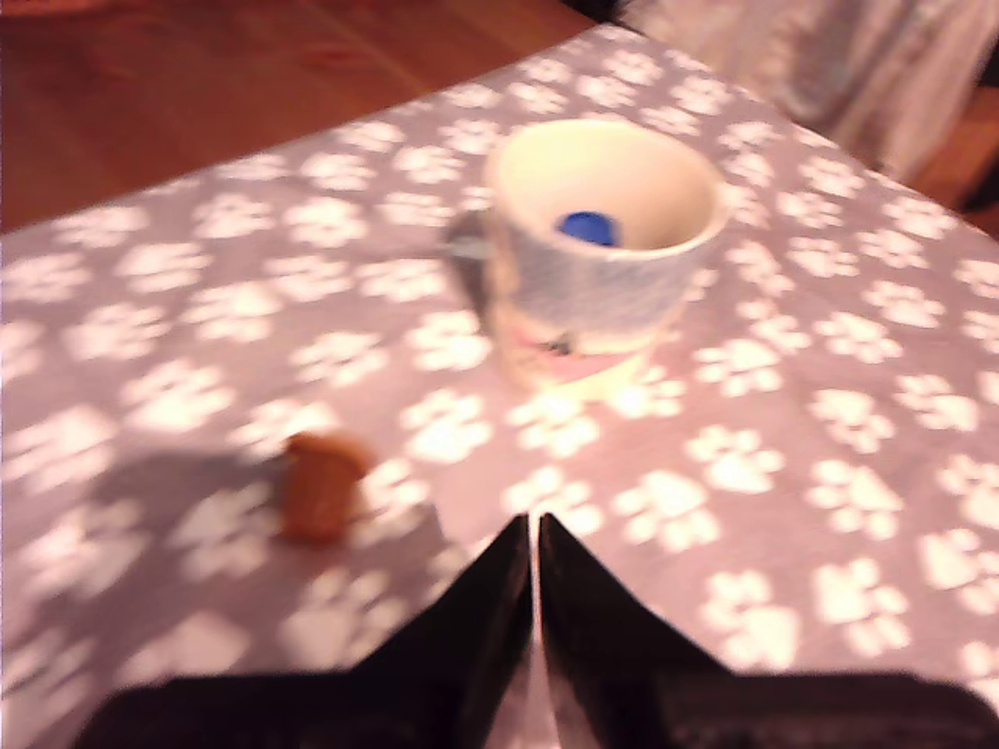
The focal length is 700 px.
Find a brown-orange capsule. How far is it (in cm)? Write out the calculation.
Position in the image: (322, 482)
Edge pixels: (310, 545), (334, 432)
Span in pixels = √((334 − 310)² + (545 − 432)²) = 116 px
Actual span ≈ 3.6 cm
Distance = focal length × actual span ÷ span in pixels = 700 × 3.6 ÷ 116 = 21.7 cm
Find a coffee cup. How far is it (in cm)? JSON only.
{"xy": [600, 250], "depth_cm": 21.7}
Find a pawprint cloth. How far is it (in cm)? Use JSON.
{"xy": [812, 515], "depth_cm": 25.3}
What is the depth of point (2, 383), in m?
0.25
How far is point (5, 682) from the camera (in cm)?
19.1
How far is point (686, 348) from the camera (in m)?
0.30
